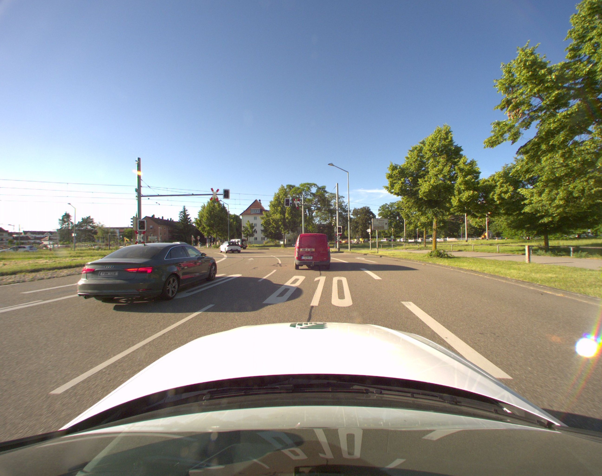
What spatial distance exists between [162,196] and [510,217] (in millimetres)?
30025

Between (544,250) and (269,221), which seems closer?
(544,250)

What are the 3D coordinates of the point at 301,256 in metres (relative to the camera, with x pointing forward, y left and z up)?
(10.16, 0.16, -0.90)

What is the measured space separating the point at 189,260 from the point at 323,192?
132 ft

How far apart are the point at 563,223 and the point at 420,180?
34.7 ft

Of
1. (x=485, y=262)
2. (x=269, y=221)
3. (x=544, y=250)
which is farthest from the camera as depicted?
(x=269, y=221)

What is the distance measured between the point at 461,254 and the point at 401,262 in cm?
726

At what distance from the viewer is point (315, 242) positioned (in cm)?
1040

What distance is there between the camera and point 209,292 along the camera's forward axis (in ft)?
20.5

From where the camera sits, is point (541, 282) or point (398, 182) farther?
point (398, 182)

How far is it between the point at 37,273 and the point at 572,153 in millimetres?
20152

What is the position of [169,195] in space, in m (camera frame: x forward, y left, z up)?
(20.95, 12.59, 3.82)

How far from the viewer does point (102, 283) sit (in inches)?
172

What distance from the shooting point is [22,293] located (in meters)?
6.36

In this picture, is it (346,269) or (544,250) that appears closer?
(346,269)

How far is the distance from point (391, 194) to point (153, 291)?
16019mm

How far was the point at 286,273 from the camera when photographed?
9.79 metres

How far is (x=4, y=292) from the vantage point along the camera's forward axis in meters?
6.55

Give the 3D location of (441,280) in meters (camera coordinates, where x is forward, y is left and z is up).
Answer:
(8.00, -4.84, -1.52)

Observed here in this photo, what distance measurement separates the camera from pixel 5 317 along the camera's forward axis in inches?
174

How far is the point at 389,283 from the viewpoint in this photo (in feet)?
24.7

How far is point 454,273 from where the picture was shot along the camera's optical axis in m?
9.41

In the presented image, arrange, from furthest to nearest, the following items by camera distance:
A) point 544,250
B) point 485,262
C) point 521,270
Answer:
point 544,250 > point 485,262 > point 521,270
